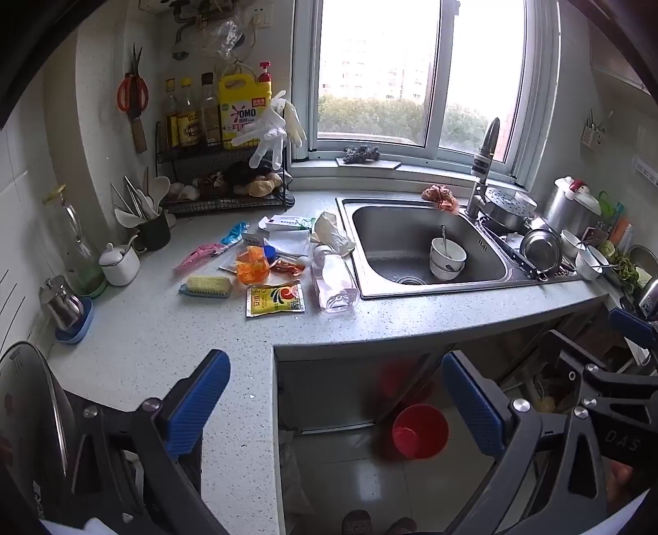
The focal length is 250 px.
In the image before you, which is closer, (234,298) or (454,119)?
(234,298)

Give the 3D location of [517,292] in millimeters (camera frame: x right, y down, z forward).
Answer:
(417, 37, 452)

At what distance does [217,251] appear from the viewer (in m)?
0.500

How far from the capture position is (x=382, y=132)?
771 millimetres

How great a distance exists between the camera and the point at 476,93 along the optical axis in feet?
2.170

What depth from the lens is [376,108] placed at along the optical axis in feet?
2.316

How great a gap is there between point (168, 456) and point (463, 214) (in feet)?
2.809

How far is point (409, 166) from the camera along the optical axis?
0.784 m

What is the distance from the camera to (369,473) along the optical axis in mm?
736

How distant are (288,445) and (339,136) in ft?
3.558

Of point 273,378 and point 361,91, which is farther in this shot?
point 361,91

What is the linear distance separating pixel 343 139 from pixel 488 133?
0.479 meters

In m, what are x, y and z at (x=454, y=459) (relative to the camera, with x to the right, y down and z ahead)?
(0.508, 0.769, 0.749)

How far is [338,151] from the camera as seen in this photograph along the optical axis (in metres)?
0.767

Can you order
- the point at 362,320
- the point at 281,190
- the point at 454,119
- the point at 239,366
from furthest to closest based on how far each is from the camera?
the point at 454,119 > the point at 281,190 > the point at 362,320 > the point at 239,366

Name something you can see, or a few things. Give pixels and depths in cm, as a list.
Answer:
- white box (284,222): 55.4 cm
- yellow sachet (274,299): 41.5 cm
- grey counter (165,342): 33.5 cm
- spice rack (222,173): 61.0 cm
- orange wrapper (253,266): 41.4 cm
- blue wrapper (235,233): 53.2 cm

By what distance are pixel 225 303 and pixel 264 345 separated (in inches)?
4.43

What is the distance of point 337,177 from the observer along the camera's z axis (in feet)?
2.434
